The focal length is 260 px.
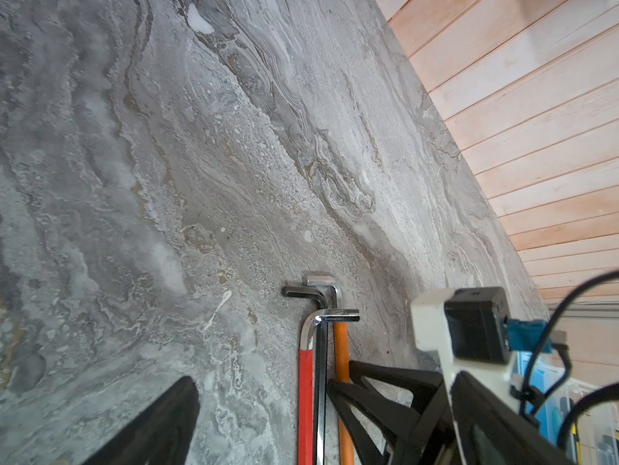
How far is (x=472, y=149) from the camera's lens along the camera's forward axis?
540mm

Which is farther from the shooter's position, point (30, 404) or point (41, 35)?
point (41, 35)

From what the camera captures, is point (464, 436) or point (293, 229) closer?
point (464, 436)

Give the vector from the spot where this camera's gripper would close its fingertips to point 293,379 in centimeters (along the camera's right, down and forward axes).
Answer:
(-1.7, 5.5, 11.1)

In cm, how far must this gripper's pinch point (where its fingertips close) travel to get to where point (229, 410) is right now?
11.4

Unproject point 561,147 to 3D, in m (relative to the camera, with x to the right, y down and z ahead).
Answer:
(0.480, -0.151, 0.472)

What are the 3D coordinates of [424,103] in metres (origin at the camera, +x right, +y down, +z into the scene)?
(0.204, -0.211, 0.452)

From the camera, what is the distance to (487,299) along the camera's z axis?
0.454ft

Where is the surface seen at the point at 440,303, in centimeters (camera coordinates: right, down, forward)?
(7.4, 3.8, 14.2)

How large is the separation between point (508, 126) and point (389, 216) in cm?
36.4

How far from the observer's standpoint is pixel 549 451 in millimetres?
56

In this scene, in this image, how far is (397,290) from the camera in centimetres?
30.7

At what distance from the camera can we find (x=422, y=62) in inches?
18.36

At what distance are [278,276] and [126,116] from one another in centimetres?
14.1

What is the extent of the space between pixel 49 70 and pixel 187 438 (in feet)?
0.62

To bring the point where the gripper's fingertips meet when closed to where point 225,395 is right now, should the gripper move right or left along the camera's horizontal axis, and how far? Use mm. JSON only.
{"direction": "left", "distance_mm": 60}

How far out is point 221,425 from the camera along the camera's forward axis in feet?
0.55

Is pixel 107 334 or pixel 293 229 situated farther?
pixel 293 229

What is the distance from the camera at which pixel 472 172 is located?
57.4 centimetres

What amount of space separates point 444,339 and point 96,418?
0.19m

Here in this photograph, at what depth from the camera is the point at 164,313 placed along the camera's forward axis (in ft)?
0.53

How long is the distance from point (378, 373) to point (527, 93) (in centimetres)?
51.6

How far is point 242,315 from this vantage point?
7.48 inches

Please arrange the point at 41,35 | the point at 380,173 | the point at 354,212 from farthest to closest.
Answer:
the point at 380,173 → the point at 354,212 → the point at 41,35

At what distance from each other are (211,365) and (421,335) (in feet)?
0.44

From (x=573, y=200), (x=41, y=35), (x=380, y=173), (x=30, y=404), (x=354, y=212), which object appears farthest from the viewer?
(x=573, y=200)

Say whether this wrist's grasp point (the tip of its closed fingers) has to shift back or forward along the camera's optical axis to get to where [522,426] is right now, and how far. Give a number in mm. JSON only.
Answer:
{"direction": "back", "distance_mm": 30}
